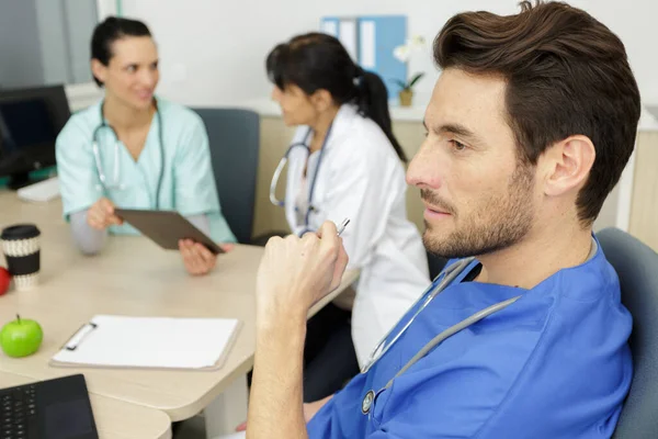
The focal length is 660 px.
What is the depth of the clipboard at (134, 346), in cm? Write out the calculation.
Edges: (69, 340), (232, 344)
Actual size ≈ 31.0 cm
Size in pixels = √((232 - 69)² + (344 - 340)²) = 163 px
Distance = focal length · actual size / size in pixels = 660 · 31.0 / 163 = 125.5 cm
